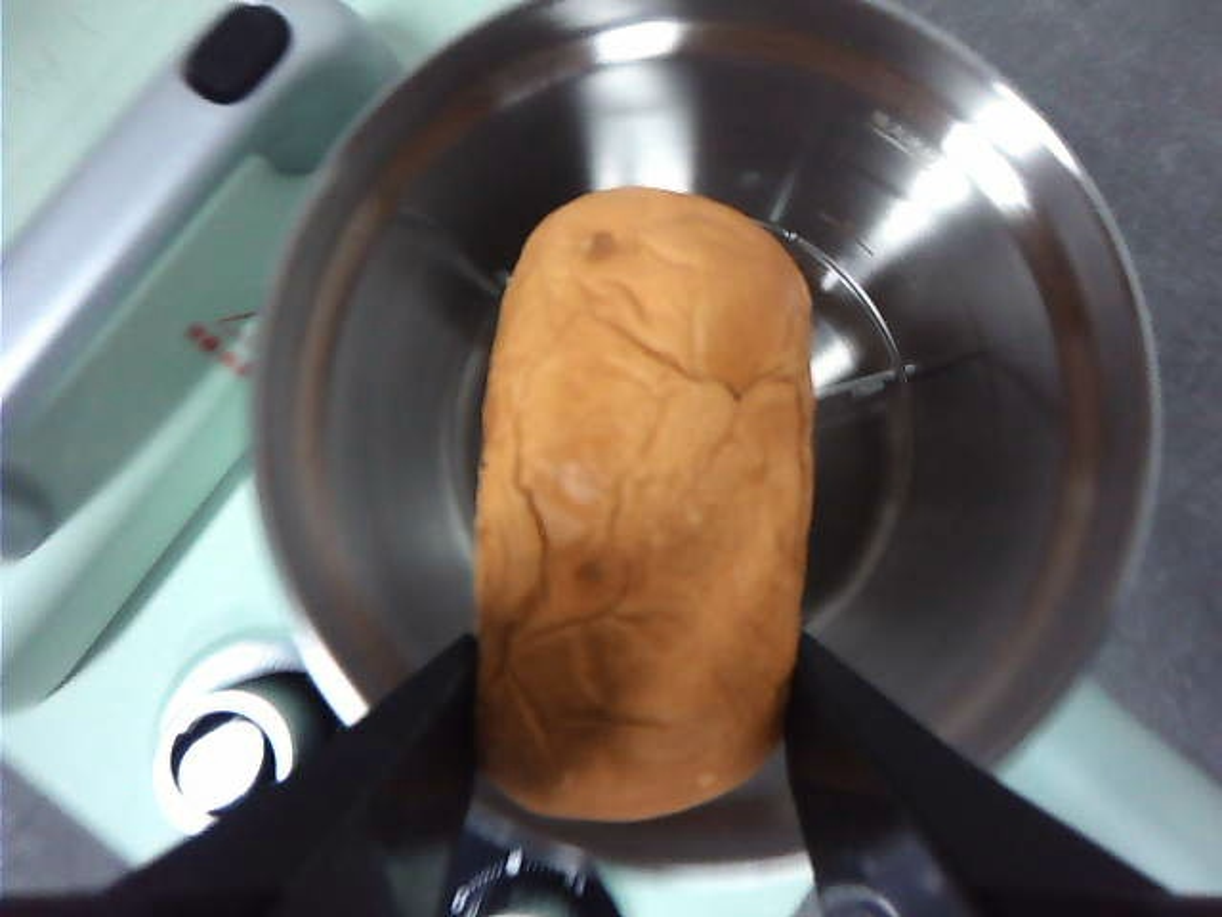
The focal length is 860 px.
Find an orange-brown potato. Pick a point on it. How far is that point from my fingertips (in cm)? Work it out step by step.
Where the fingertips would meet: pixel (633, 662), depth ~ 12.3 cm
Orange-brown potato: pixel (638, 495), depth ~ 10.3 cm
Ahead = object depth - fingertip depth = 10.3 - 12.3 = -2.0 cm
Right of the fingertips ~ 0.0 cm
Down from the fingertips ~ -2.5 cm
Straight-line distance = sqrt(ahead**2 + right**2 + down**2) = sqrt((-2.0)**2 + 0.0**2 + (-2.5)**2) = 3.2 cm
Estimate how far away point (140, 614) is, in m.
0.23
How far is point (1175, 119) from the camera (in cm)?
30.1
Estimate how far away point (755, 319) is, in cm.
11.3
